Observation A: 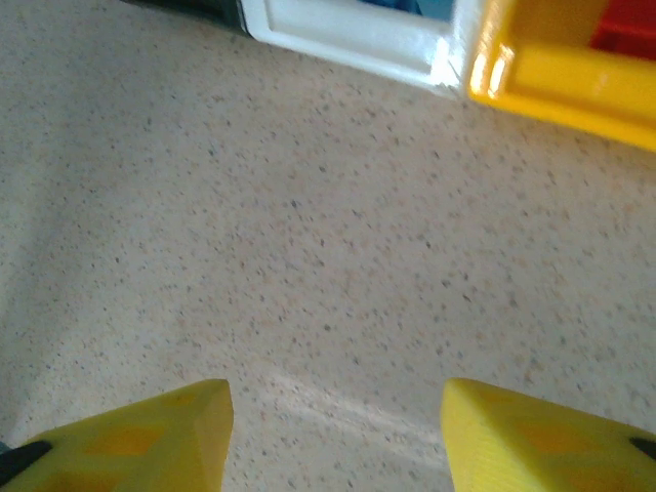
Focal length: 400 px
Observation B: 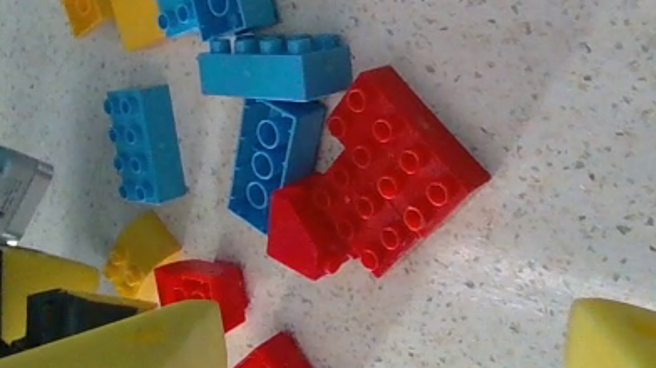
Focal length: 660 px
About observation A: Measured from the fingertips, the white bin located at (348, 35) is 160 millimetres away.
